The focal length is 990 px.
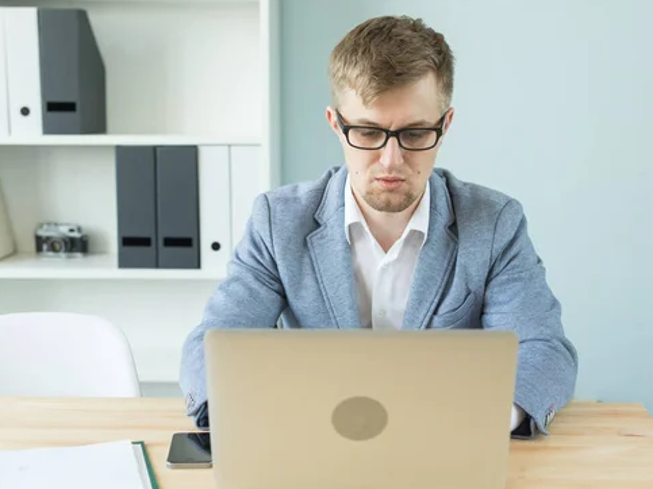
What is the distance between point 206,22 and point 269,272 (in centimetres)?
129

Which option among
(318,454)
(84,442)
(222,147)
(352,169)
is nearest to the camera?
(318,454)

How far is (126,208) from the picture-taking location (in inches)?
105

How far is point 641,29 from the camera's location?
284 cm

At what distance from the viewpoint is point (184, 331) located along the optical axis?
3.01 metres

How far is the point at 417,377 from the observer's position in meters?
1.13

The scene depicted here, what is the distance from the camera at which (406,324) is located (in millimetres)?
1750

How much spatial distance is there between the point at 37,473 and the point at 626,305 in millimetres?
2117

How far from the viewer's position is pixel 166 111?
2.89 metres

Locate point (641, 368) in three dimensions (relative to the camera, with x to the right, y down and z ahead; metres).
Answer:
(0.96, 0.38, 3.00)

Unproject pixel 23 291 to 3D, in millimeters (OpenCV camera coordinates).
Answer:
(-919, 141, 3019)

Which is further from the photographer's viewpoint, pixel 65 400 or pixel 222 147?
pixel 222 147

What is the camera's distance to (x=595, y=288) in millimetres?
2966

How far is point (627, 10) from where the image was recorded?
9.28 ft

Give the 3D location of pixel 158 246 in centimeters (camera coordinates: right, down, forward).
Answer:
(-46, 1, 271)

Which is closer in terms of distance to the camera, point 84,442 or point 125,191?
point 84,442

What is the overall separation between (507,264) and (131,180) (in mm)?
1256

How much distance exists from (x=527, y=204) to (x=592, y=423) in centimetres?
150

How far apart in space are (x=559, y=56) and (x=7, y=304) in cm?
181

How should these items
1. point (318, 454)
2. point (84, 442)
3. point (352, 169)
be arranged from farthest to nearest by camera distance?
1. point (352, 169)
2. point (84, 442)
3. point (318, 454)

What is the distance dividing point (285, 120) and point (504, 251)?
1.31 meters

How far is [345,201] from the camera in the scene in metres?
1.82

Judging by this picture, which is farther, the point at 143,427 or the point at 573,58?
the point at 573,58
